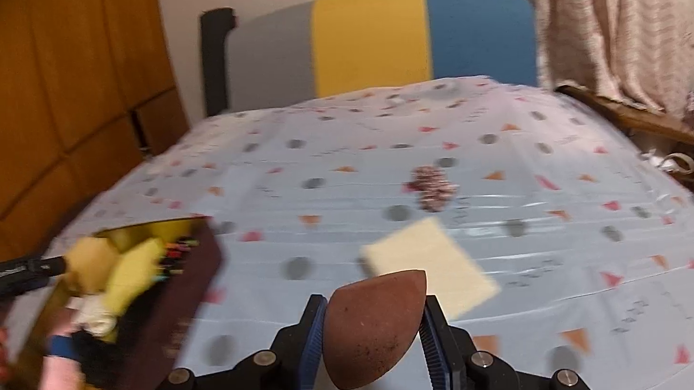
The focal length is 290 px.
**Not the length, the width: how wide is the matte brown teardrop sponge?**
3.4 centimeters

**Find the depth of the matte brown teardrop sponge.**
9.8 centimeters

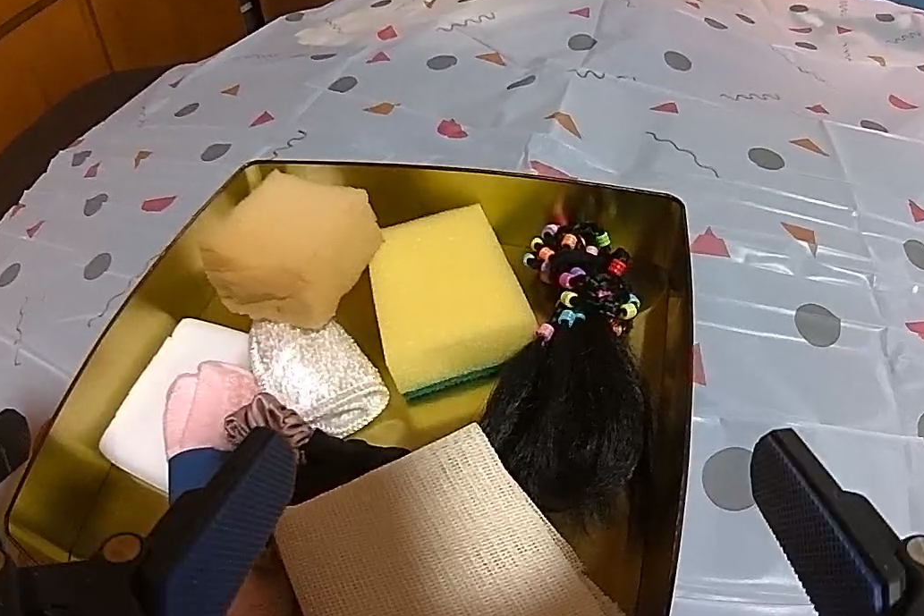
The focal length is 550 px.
**Not the length, the width: how wide is the yellow sponge @ 453,312?**
6.8 centimeters

**Find the depth of the gold tin box.**
20.0 centimeters

